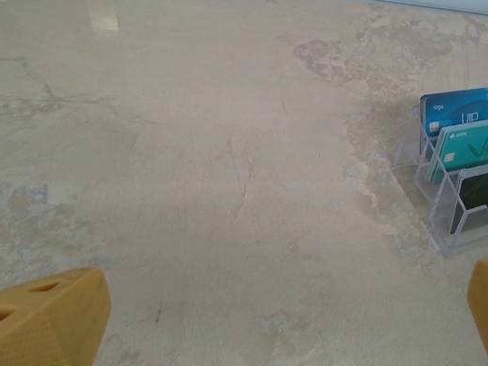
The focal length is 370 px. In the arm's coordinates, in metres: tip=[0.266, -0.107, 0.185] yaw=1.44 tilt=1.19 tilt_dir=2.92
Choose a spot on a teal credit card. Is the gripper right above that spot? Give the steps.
Teal credit card: at (468, 145)
Spot straight below the gripper: below the picture
Error right in the picture ≈ 0.191 m
Error up in the picture ≈ 0.179 m
Picture right, in the arm's axes = (cos(yaw), sin(yaw)) = (cos(1.44), sin(1.44)) = (0.130, 0.991)
Picture up, in the arm's axes = (-sin(yaw), cos(yaw)) = (-0.991, 0.130)
Move = error right · picture right + error up · picture up = 0.191 · (0.130, 0.991) + 0.179 · (-0.991, 0.130) = (-0.153, 0.213) m
Target = tip + move = (0.266, -0.107) + (-0.153, 0.213) = (0.113, 0.106) m
Length of the move = √((-0.153)² + 0.213²) = 0.262 m
Lined up (within 0.02 m)? 0.262 ≥ 0.02, so no
